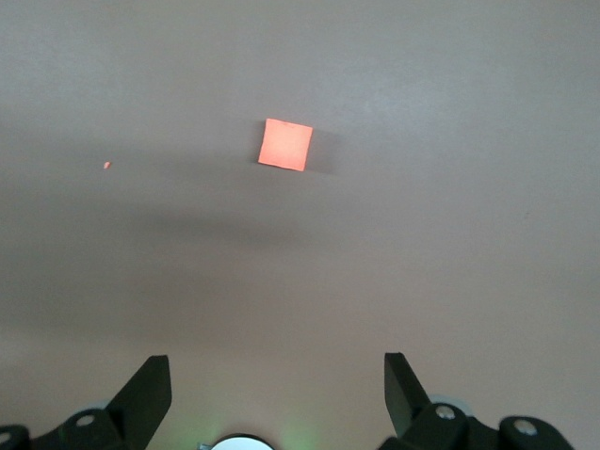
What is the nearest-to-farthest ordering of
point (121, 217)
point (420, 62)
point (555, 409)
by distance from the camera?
point (420, 62), point (121, 217), point (555, 409)

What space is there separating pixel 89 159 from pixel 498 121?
0.62 meters

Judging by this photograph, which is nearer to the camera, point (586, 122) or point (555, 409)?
point (586, 122)

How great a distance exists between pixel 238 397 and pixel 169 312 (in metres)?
0.20

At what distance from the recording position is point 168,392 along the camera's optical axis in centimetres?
14.6

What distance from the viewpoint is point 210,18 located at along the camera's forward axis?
1.668 feet

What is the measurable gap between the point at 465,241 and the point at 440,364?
22.3 centimetres

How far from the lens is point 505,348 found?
609 mm

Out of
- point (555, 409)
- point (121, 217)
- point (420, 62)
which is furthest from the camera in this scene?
point (555, 409)

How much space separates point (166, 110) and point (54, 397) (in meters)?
0.58

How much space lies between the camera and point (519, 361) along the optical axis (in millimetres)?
613

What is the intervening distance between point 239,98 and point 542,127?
1.445ft

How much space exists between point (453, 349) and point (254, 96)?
0.52 m

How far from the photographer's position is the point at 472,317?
0.60 meters

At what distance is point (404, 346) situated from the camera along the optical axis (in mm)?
617

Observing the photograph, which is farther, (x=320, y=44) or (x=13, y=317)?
(x=13, y=317)

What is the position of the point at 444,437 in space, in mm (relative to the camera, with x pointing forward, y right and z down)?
(93, 37, 55)

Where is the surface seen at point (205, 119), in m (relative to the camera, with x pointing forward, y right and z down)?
(0.543, -0.140, -0.158)

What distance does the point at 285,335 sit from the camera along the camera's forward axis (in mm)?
621

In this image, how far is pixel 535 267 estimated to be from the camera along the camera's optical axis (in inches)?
22.53

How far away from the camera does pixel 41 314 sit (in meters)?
0.64

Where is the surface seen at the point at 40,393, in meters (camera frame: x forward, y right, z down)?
(0.676, -0.486, 0.314)

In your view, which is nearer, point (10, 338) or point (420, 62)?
point (420, 62)
